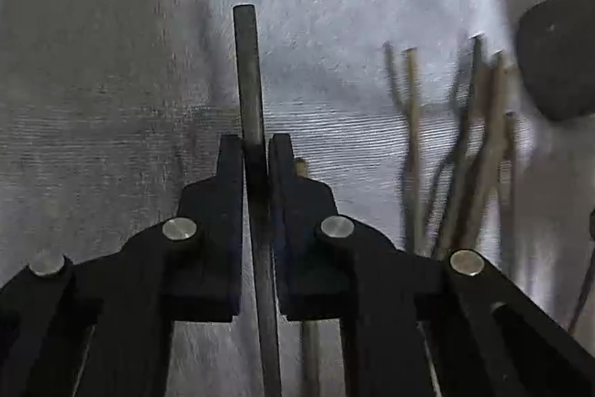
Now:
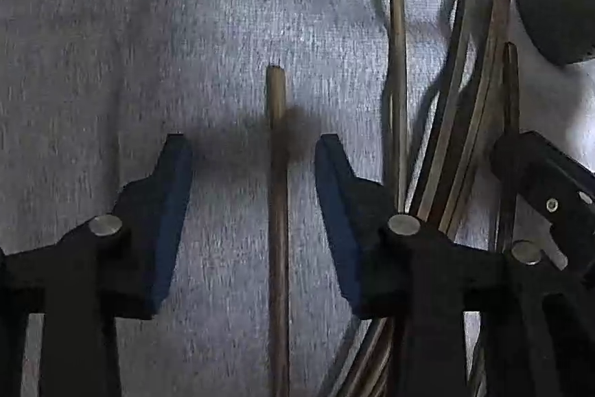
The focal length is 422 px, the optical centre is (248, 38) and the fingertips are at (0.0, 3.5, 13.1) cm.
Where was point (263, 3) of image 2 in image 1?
[300, 106]
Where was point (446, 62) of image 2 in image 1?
[457, 137]
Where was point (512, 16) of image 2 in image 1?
[515, 86]
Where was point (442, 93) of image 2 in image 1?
[455, 164]
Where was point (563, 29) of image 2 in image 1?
[562, 89]
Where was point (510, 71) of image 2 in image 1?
[512, 136]
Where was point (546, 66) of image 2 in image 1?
[547, 123]
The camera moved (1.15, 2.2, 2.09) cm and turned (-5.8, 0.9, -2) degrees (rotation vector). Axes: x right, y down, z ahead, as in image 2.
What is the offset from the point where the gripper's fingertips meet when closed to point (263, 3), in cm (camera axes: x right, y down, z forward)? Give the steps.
Same point in image 1: (300, 106)
Lens distortion: small
Without the rotation = (300, 106) rotated by (5.8, -0.9, 2) degrees = (291, 64)
Disparity in y = 64 − 3 = 61 px
Pixels from centre = 64 − 38 = 26 px
Depth = (focal length × move down − pixels from centre × move ahead) / disparity = (422 × 2.2 − 26 × 2.09) / 61 = (928.4 − 54.34) / 61 = 874.06 / 61 = 14.3 cm
Right of the camera = (x − centre x) × depth / focal length = (263 − 248) × 14.3 / 422 = 0.5 cm
Down from the camera = (y − centre y) × depth / focal length = (3 − 38) × 14.3 / 422 = -1.2 cm
Offset = (right, down, depth) − fingertips = (0.5, -1.2, 14.3) − (0.0, 3.5, 13.1) = (0.5, -4.7, 1.2) cm
Is that point where the fingertips would close? no
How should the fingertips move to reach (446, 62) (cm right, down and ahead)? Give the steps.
Same point in image 1: (457, 137)
Lens distortion: too large to triangulate
Depth ≈ 16.4 cm
Right of the camera ≈ 8.3 cm
Down from the camera ≈ 1.0 cm
Offset = (right, down, depth) − fingertips = (8.3, 1.0, 16.4) − (0.0, 3.5, 13.1) = (8.3, -2.5, 3.3) cm
Is that point where the fingertips would close? no
